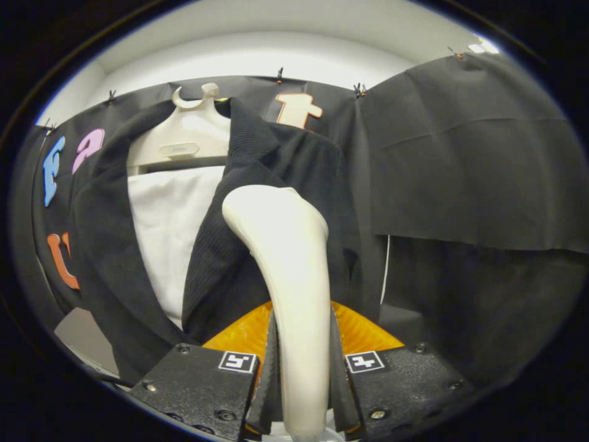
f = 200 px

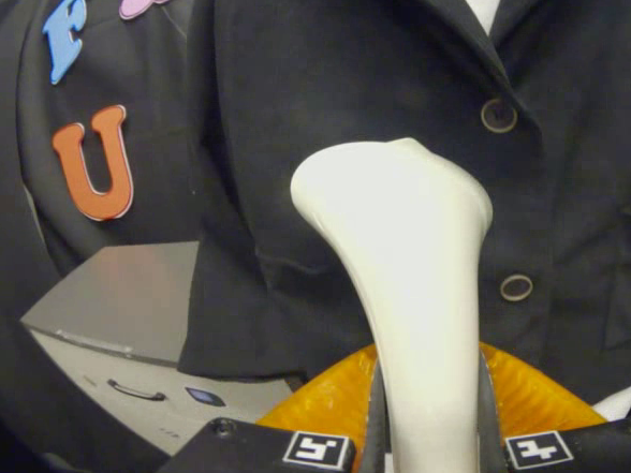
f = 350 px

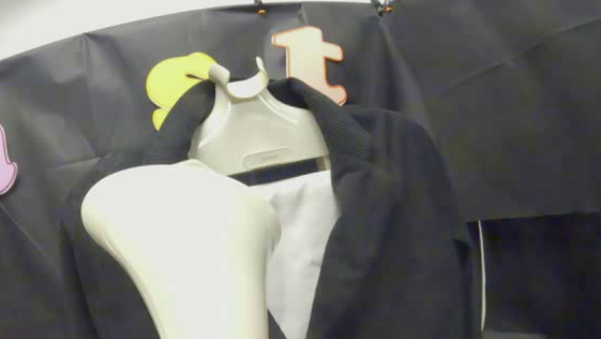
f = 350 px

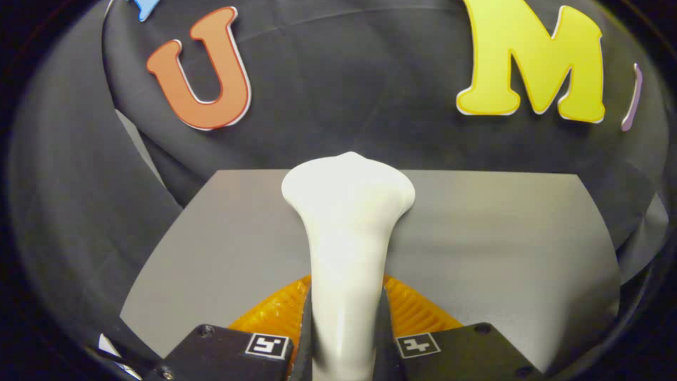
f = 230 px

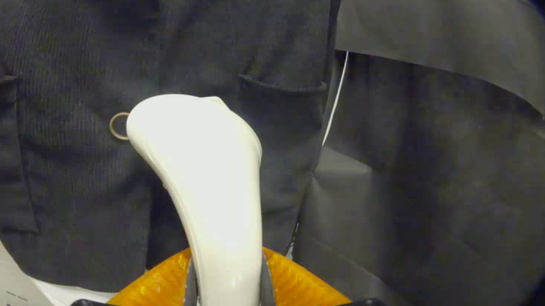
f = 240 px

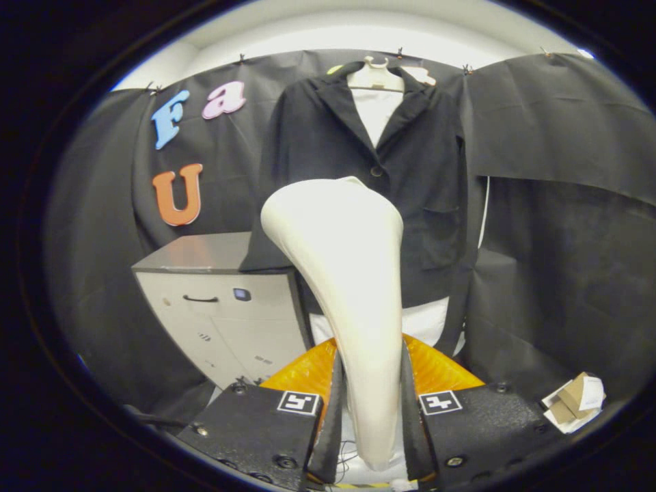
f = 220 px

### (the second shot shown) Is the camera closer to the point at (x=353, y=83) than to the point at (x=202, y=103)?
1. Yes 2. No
1. Yes

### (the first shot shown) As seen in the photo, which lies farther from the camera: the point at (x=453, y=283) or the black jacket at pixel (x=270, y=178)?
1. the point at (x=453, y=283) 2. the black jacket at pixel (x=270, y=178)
1. the point at (x=453, y=283)

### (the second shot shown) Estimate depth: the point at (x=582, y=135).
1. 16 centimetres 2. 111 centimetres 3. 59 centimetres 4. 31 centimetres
1. 16 centimetres

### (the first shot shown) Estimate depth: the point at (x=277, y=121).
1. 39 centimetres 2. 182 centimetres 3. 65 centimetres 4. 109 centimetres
3. 65 centimetres

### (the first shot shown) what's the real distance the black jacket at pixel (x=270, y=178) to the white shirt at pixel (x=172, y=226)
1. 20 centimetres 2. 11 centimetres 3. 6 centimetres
2. 11 centimetres

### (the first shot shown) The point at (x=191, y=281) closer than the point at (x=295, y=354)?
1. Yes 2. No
2. No

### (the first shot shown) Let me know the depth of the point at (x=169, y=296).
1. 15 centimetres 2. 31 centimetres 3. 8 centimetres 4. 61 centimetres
1. 15 centimetres

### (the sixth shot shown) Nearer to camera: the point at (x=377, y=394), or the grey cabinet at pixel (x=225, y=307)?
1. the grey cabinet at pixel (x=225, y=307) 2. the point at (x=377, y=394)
2. the point at (x=377, y=394)

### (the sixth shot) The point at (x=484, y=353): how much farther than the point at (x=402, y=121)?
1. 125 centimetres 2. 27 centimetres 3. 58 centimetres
2. 27 centimetres

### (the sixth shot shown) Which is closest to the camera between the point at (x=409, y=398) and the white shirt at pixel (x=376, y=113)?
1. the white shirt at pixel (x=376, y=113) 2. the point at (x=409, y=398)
2. the point at (x=409, y=398)

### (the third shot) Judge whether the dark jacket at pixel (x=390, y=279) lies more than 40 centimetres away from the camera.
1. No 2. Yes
1. No

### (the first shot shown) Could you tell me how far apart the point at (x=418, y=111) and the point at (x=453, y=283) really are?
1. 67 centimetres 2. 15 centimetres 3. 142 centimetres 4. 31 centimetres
1. 67 centimetres

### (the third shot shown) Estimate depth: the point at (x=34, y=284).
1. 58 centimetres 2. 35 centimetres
1. 58 centimetres

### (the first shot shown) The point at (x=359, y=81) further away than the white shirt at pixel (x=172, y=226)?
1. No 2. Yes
2. Yes

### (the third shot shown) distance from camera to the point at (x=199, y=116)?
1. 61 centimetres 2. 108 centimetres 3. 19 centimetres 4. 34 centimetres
4. 34 centimetres

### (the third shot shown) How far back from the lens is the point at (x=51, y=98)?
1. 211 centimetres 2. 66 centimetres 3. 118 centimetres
2. 66 centimetres

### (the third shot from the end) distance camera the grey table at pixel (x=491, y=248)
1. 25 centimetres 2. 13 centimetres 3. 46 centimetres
2. 13 centimetres

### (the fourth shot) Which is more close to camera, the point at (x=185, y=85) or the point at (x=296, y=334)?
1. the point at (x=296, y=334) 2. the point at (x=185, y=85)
1. the point at (x=296, y=334)

